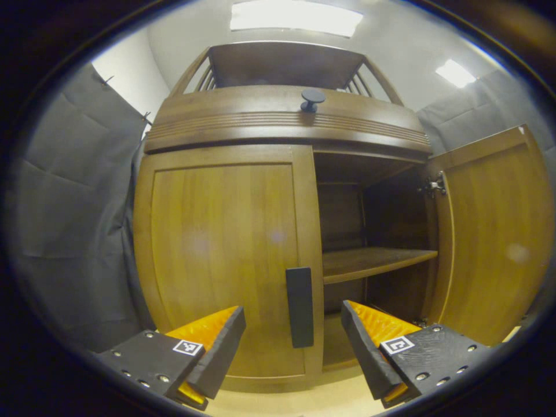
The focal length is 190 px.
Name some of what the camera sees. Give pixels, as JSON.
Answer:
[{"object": "bare inner shelf", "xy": [374, 262]}, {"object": "brown wooden shoe cabinet", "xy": [287, 121]}]

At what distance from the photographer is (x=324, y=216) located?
50.7 centimetres

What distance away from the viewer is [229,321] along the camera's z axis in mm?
120

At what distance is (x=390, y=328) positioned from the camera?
0.275 ft

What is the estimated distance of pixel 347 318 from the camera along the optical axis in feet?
0.405

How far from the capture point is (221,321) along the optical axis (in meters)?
0.118

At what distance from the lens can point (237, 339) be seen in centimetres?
11.9
